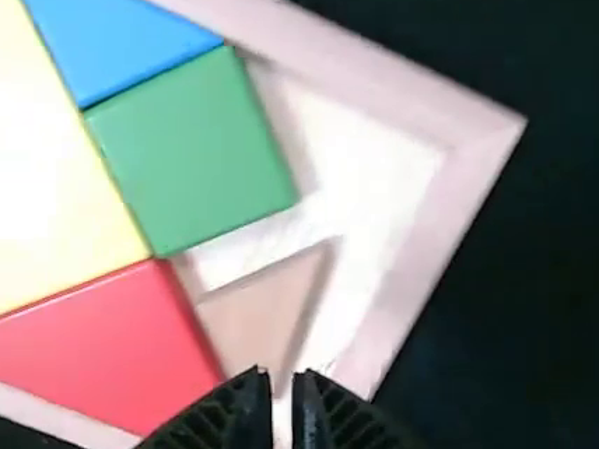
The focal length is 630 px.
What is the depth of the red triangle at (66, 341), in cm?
17.1
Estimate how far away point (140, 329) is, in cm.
15.7
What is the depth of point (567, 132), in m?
0.14
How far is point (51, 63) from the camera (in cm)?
13.7
